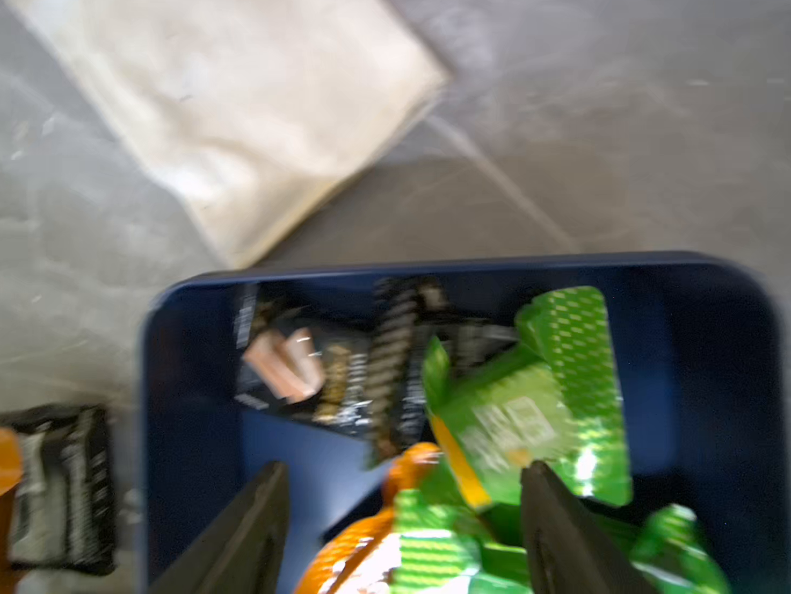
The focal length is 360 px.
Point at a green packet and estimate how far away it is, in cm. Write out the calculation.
Location: (537, 407)
Edges: (430, 423), (618, 393)
Size in pixels = sqrt((618 - 430)^2 + (423 - 393)^2) = 190 px
Physical size ≈ 6.3 cm
Depth = focal length * physical size / size in pixels = 360 * 6.3 / 190 = 11.9 cm
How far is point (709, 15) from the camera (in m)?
0.15
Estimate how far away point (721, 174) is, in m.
0.15
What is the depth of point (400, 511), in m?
0.14
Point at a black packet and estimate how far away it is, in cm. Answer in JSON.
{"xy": [64, 514], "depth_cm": 16.9}
